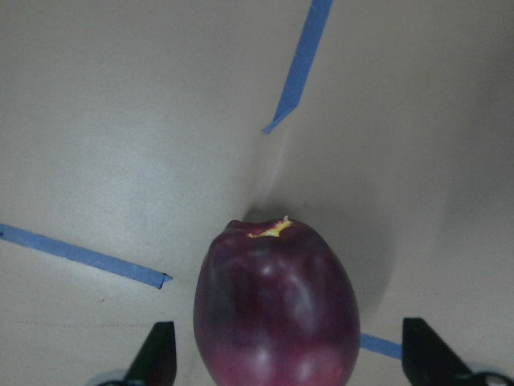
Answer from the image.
The gripper should point straight at the apple. How far must it move in each in-plane direction? Tell me briefly.
Translate 0.4 centimeters left and 1.0 centimeters up.

Need depth of the apple from the camera. Tell me briefly.
Roughly 15.4 centimeters.

